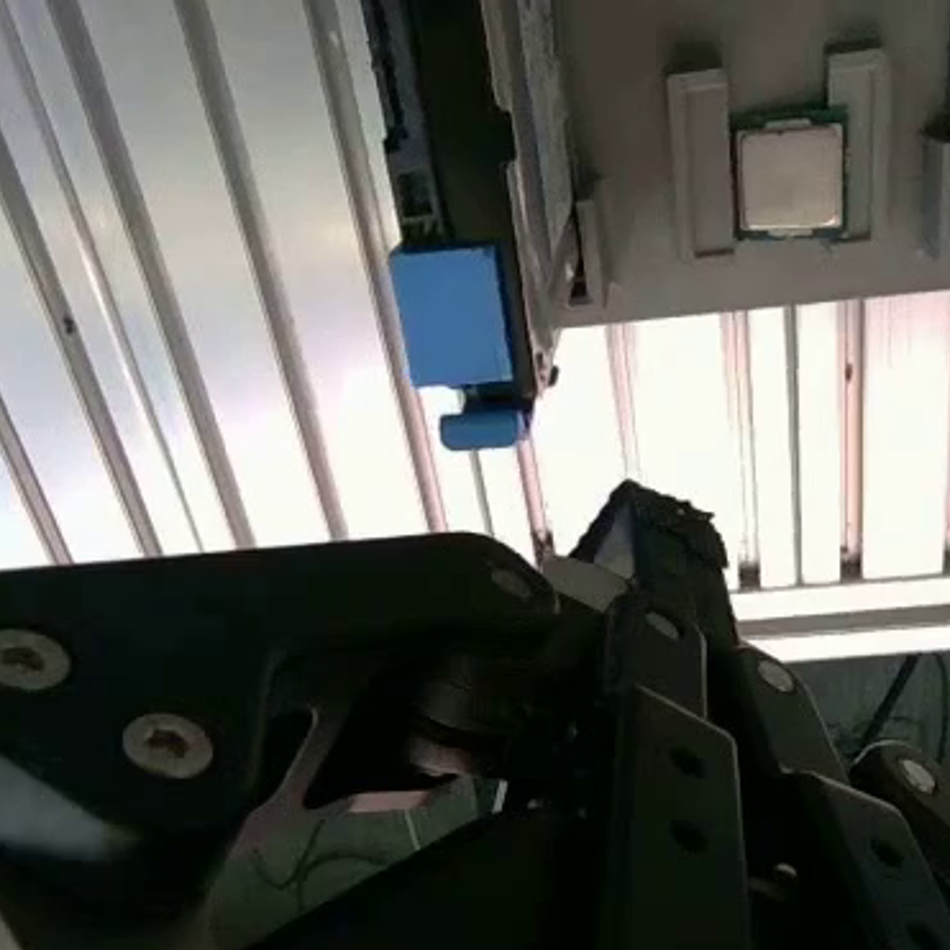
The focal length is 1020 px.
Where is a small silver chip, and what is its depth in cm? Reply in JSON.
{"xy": [789, 165], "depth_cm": 31.0}
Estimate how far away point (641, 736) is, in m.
0.093
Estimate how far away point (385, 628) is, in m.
0.097
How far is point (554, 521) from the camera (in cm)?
39.9
